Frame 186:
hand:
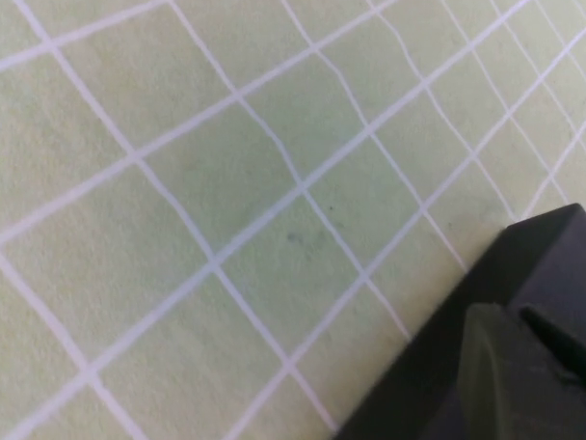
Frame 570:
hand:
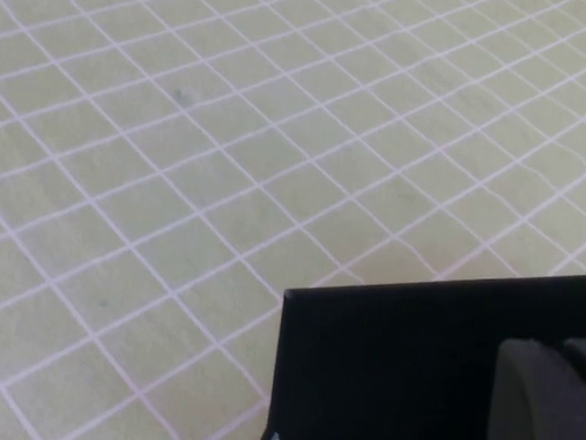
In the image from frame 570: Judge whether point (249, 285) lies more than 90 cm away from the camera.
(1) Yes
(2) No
2
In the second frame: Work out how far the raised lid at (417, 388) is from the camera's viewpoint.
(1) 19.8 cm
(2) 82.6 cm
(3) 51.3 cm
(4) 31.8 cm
4
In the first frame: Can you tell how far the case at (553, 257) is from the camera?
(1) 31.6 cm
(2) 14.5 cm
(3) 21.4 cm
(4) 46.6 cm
3
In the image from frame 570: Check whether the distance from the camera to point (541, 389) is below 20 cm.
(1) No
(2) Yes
2
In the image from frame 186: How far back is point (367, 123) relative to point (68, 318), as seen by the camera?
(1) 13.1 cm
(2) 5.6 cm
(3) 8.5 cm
3
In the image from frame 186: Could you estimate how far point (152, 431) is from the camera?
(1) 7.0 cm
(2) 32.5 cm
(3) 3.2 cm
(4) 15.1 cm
4
